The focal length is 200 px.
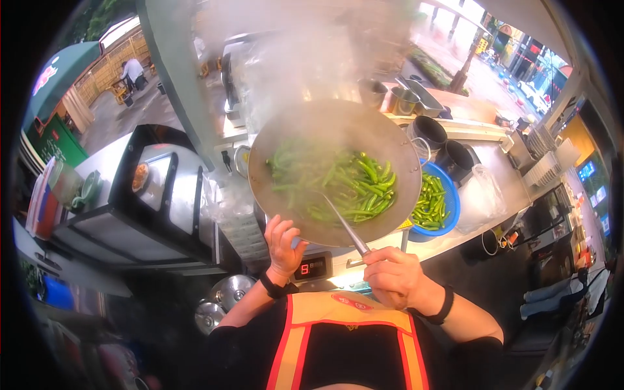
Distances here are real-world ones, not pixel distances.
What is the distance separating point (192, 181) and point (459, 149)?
3.985 ft

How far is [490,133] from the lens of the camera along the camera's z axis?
0.96 meters

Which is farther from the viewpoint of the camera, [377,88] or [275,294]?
[377,88]

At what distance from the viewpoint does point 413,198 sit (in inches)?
18.16

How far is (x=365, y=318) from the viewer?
0.27m

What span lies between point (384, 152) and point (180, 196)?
2.532ft

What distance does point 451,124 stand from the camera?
3.008 feet

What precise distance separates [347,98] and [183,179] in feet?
2.42

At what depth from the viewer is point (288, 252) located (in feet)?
1.32

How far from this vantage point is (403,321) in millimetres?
273

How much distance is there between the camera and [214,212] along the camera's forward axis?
0.70 metres

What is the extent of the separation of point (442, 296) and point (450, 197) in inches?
22.21

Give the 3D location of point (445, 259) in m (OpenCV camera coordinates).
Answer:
(1.088, 0.495, 1.419)

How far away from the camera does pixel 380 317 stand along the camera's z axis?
0.923ft

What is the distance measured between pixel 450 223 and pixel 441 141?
1.108 ft

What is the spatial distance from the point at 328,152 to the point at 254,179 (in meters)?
0.22

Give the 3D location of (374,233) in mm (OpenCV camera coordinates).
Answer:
(118, 67, 419)

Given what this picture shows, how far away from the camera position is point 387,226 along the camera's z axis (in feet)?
1.39

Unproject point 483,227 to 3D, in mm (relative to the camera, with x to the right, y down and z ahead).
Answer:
(775, 121, 702)
